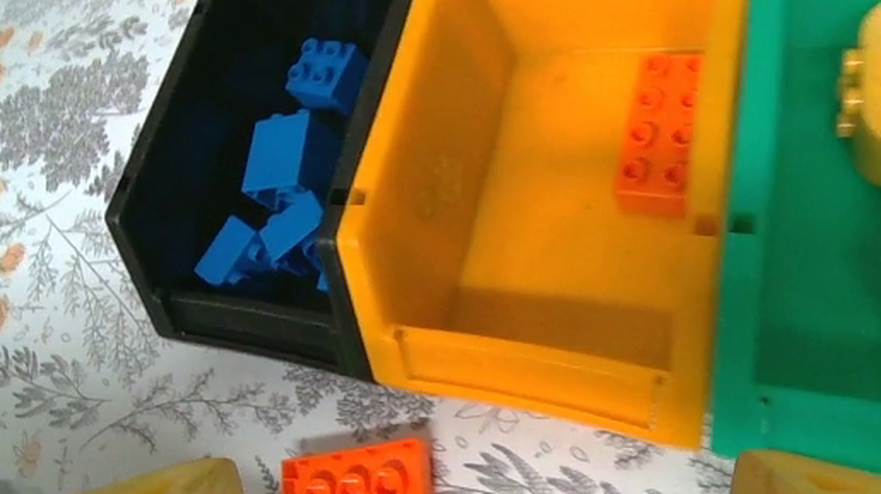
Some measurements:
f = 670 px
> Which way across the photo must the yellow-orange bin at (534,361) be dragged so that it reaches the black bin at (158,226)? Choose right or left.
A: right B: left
B
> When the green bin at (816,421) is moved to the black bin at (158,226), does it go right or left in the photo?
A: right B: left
B
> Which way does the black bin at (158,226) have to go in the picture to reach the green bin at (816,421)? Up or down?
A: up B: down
B
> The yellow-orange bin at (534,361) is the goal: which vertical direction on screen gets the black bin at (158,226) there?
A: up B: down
B
